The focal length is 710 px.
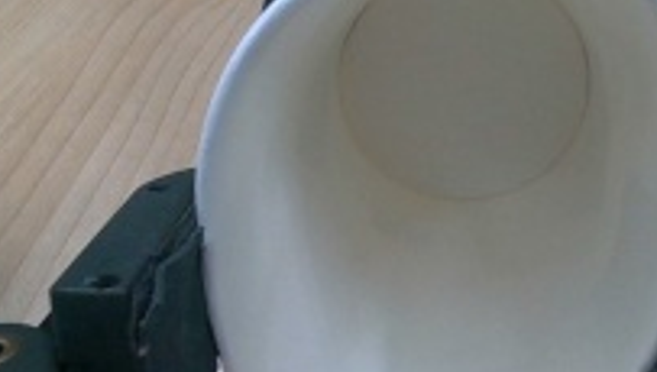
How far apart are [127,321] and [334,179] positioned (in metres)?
0.06

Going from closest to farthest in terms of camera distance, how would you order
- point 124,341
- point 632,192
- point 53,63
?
point 124,341 → point 632,192 → point 53,63

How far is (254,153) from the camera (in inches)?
3.85

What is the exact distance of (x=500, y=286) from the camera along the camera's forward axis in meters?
0.12

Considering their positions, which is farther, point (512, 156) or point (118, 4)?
point (118, 4)

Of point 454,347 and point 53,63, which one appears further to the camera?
point 53,63

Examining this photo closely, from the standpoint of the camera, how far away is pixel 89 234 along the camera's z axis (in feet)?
0.74

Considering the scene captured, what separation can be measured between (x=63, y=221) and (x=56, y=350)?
0.16 meters

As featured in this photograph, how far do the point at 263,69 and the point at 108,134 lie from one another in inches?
7.30

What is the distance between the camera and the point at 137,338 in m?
0.08

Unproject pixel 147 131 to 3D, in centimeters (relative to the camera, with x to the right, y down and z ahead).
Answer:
(-6.5, -2.0, 26.3)

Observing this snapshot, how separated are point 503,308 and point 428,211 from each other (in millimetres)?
32

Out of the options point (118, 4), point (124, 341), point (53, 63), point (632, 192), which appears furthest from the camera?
point (118, 4)

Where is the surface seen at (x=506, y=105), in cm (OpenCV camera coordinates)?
(3.3, -1.5, 12.9)

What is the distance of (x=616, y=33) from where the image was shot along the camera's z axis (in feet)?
0.31

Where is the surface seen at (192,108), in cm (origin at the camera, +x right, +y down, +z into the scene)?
(-5.1, -2.9, 27.4)

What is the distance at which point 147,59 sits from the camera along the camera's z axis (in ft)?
0.97

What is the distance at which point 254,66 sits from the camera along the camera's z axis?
0.09 m

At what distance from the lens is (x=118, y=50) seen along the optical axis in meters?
0.30

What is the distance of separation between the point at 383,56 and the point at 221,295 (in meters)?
0.06

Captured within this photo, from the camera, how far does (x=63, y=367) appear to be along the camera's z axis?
7.6 cm

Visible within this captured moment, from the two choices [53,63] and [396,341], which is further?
[53,63]

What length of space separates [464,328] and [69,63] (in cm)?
22.9
